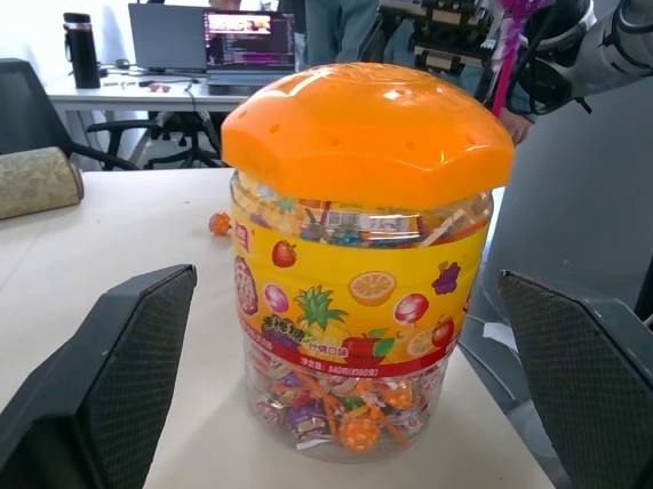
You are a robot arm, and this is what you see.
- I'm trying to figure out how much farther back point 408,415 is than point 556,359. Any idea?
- 6.3 inches
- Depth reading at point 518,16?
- 10.4 inches
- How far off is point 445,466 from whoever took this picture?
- 10.3 inches
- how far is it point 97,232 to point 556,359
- 20.4 inches
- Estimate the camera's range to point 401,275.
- 7.2 inches
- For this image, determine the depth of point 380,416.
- 9.2 inches
